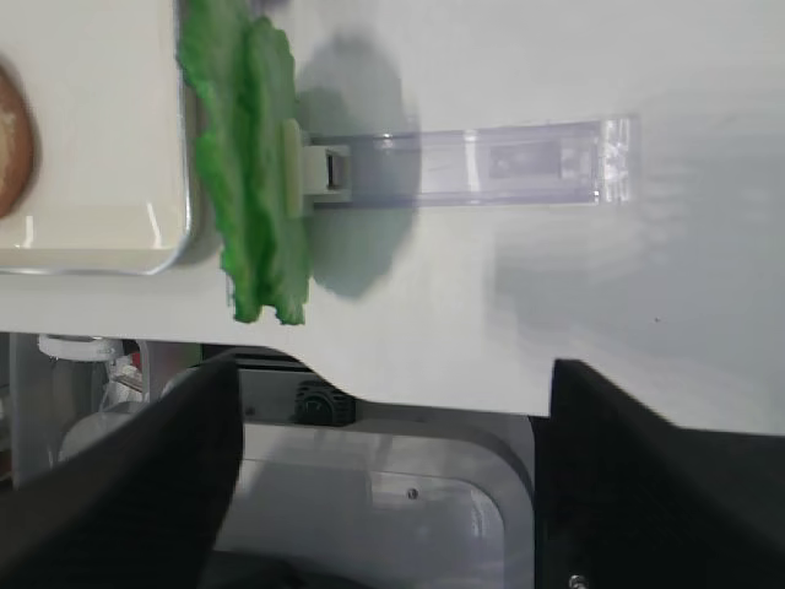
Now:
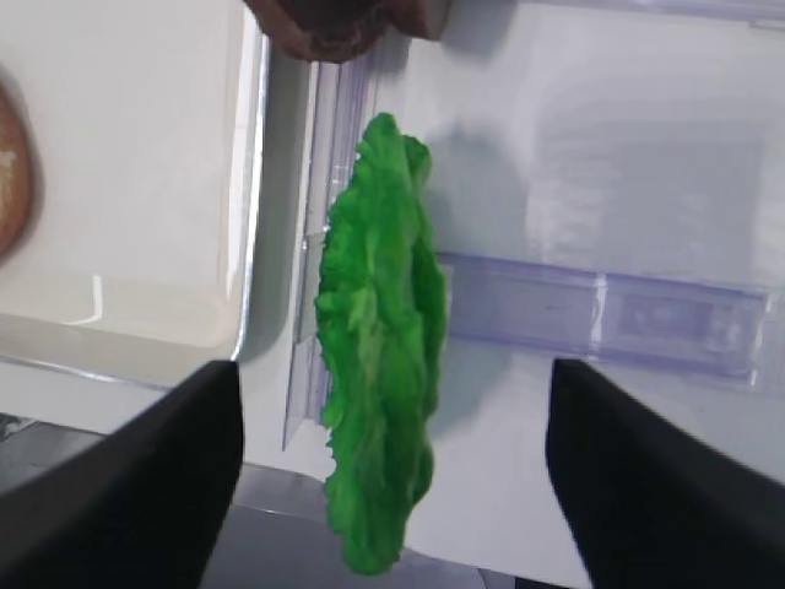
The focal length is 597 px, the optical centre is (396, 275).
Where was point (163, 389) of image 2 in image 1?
[134, 276]
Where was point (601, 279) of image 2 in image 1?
[470, 134]
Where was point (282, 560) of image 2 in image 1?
[308, 512]
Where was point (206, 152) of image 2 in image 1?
[153, 91]
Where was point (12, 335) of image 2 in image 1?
[25, 260]
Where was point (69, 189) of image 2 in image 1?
[57, 140]
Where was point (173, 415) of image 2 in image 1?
on the gripper
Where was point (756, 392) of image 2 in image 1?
[609, 204]
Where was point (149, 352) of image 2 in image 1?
[126, 257]
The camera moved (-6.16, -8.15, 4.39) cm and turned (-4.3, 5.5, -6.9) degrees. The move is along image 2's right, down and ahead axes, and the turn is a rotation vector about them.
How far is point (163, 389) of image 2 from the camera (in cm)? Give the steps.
Same point in image 1: (134, 276)
Lens distortion: small
Corrected for the turn = (134, 276) rotated by (4.3, -5.5, 6.9) degrees = (66, 193)
Parallax in y = 193 - 389 = -196 px
Pixels from centre = 193 - 275 = -82 px
Depth = (focal length · move down - pixels from centre · move ahead) / parallax = (597 · (-8.15) - (-82) · 4.39) / (-196) = (-4865.55 - (-359.98)) / (-196) = -4505.57 / (-196) = 23.0 cm
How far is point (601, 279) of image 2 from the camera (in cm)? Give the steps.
Same point in image 1: (470, 134)
Lens distortion: small
Corrected for the turn = (470, 134) rotated by (4.3, -5.5, 6.9) degrees = (433, 94)
Parallax in y = 94 - 279 = -185 px
Pixels from centre = 94 - 275 = -181 px
Depth = (focal length · move down - pixels from centre · move ahead) / parallax = (597 · (-8.15) - (-181) · 4.39) / (-185) = (-4865.55 - (-794.59)) / (-185) = -4070.96 / (-185) = 22.0 cm
